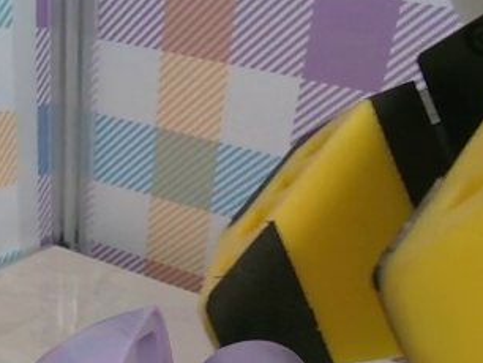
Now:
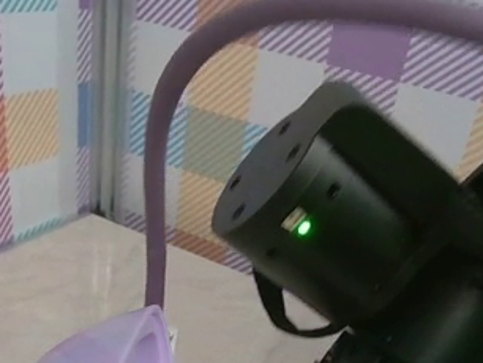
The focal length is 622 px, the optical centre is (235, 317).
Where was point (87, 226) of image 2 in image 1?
[50, 258]
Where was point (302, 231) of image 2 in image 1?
moved
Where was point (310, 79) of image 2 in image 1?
[284, 95]
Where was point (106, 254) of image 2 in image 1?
[72, 287]
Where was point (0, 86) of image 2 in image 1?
out of view
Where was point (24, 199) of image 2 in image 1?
out of view
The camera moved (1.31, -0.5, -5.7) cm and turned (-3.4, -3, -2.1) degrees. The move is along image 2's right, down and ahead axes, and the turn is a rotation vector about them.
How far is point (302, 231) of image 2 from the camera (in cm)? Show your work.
Match in image 1: it moved, so can't triangulate
Depth by eye ≈ 20.0 cm
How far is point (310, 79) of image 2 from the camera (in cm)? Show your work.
Match in image 1: (284, 95)
Lens distortion: small
Without the rotation = (284, 95) rotated by (3.4, 3, 2.1) degrees = (328, 54)
Shift in y = 54 − 79 = -25 px
Pixels from centre = 54 − 317 = -263 px
Depth = (focal length × move down − pixels from centre × move ahead) ÷ shift = (622 × (-0.5) − (-263) × (-5.7)) ÷ (-25) = (-311 − 1499.1) ÷ (-25) = -1810.1 ÷ (-25) = 72.4 cm
